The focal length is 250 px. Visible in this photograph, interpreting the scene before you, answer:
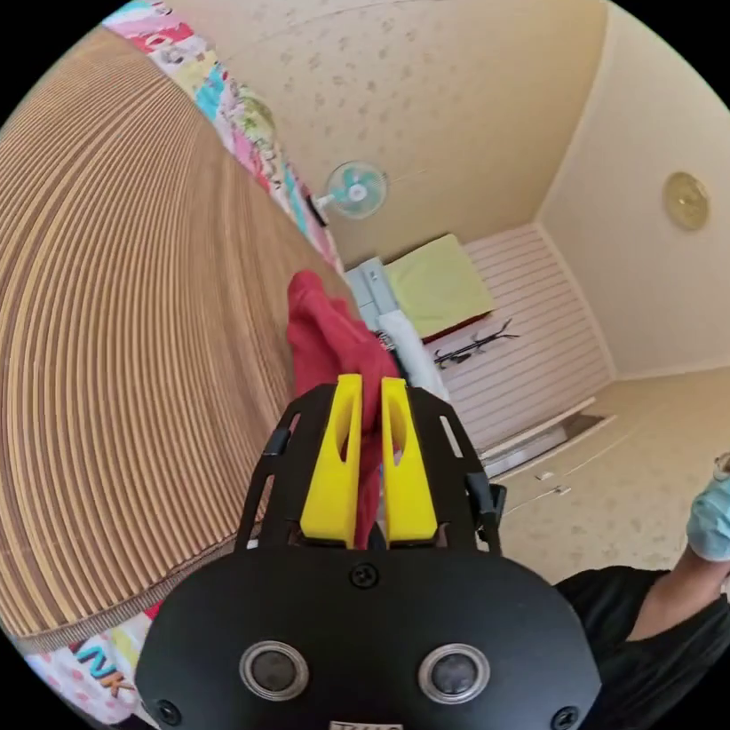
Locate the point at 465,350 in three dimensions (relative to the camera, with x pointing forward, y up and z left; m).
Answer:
(2.782, 0.180, -1.172)

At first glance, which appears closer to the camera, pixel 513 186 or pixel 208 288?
pixel 208 288

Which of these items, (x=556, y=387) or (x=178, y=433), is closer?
(x=178, y=433)

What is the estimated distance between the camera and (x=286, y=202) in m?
0.885

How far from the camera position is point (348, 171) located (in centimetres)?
135.1

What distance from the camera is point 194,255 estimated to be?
9.63 inches

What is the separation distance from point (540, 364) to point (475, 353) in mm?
844

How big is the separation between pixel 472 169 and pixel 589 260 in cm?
182.4

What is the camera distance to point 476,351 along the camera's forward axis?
9.104 ft

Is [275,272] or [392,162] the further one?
[392,162]

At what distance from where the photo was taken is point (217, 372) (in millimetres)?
224

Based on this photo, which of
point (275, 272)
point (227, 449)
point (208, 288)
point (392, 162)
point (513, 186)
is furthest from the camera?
point (513, 186)

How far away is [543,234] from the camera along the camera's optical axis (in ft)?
8.704

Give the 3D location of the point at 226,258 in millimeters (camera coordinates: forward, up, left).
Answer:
(315, 154, 201)

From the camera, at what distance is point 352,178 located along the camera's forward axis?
1384 millimetres

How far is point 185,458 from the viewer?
5.80 inches

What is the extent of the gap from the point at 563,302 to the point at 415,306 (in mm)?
1985

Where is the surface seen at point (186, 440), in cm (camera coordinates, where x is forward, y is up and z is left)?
(15.6, -5.4, 13.5)

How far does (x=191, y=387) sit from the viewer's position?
18.3 centimetres

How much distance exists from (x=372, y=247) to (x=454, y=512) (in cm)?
283.7

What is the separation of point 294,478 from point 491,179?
9.857 ft

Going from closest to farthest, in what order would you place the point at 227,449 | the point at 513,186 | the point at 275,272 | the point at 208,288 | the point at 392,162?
the point at 227,449
the point at 208,288
the point at 275,272
the point at 392,162
the point at 513,186

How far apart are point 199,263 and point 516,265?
3.460 metres
